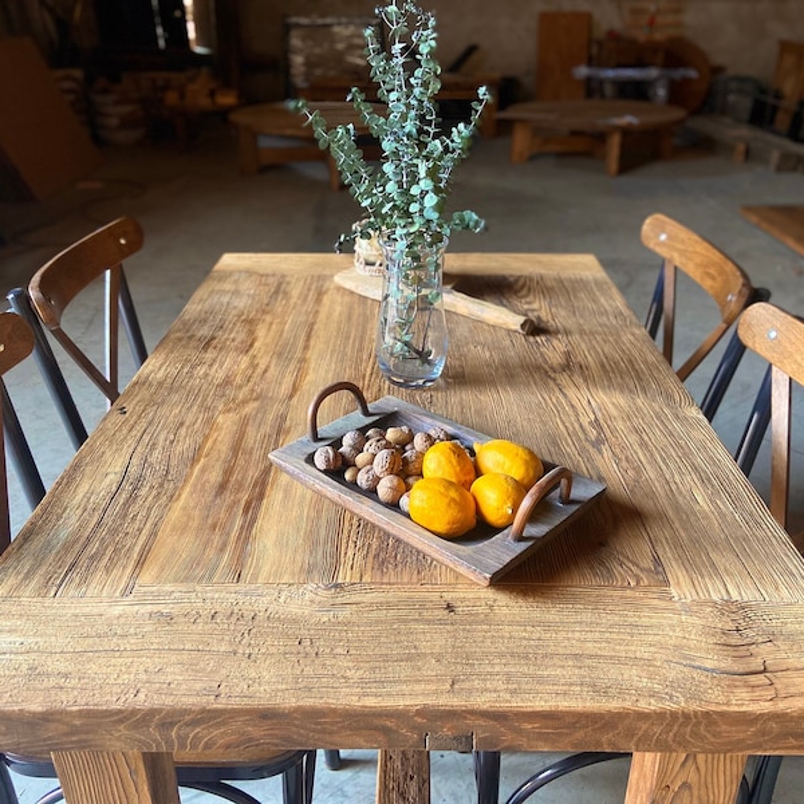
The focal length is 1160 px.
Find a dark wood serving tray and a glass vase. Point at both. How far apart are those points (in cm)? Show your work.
Dark wood serving tray: at (460, 551), depth ≈ 123.5 cm
Glass vase: at (412, 312), depth ≈ 160.0 cm
Offset across the image ≈ 28.7 cm
Depth offset = 160.0 − 123.5 = 36.5 cm
Total distance = √(offset across the image² + depth offset²) = √(28.7² + 36.5²) = 46.4 cm
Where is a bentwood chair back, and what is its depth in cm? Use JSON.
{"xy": [783, 370], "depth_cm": 159.9}
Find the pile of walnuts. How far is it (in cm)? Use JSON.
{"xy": [381, 460], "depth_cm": 134.4}
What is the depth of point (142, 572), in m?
1.244
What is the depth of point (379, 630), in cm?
117.1
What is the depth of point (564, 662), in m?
1.138
